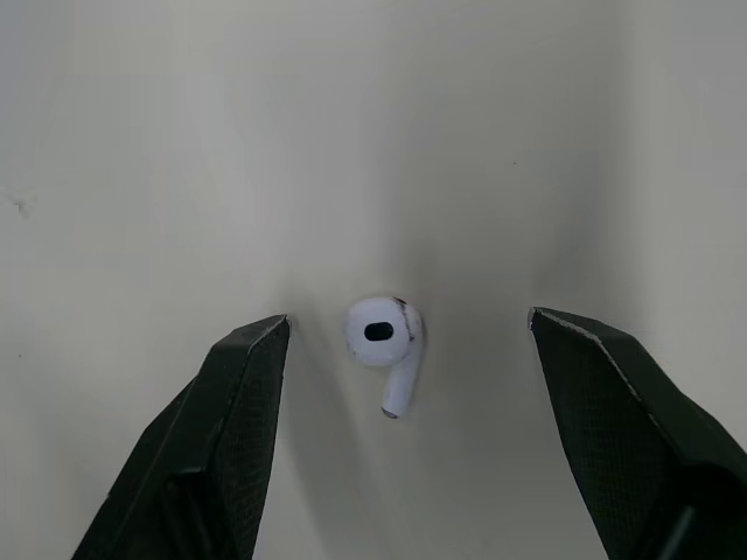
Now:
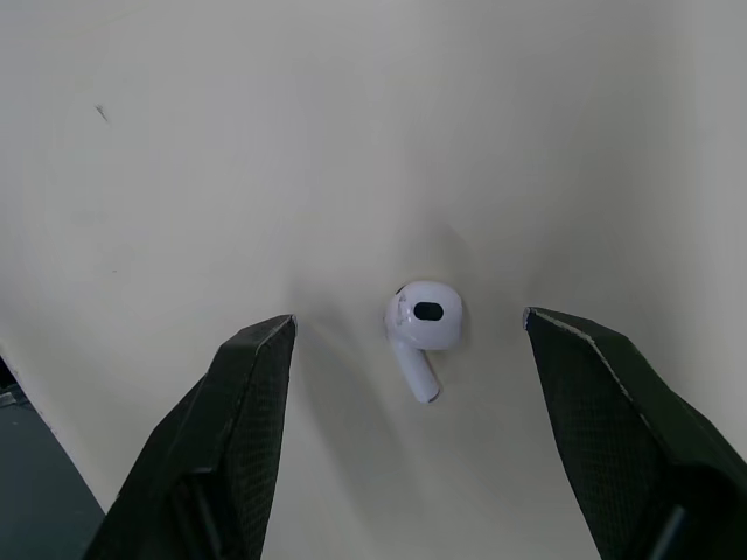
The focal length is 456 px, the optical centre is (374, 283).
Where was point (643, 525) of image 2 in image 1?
on the gripper
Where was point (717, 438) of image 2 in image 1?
on the gripper
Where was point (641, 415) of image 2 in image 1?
on the gripper
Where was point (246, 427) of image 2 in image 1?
on the gripper
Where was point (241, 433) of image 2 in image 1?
on the gripper
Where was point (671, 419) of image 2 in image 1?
on the gripper
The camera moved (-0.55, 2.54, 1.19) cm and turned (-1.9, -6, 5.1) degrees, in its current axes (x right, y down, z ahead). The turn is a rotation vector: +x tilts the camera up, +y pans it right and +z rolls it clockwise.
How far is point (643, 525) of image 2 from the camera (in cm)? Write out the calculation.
In image 1: it moves with the camera, so can't triangulate
Depth by eye: about 6.3 cm
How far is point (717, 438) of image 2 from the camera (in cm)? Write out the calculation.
In image 1: it moves with the camera, so can't triangulate
Depth by eye: about 6.0 cm
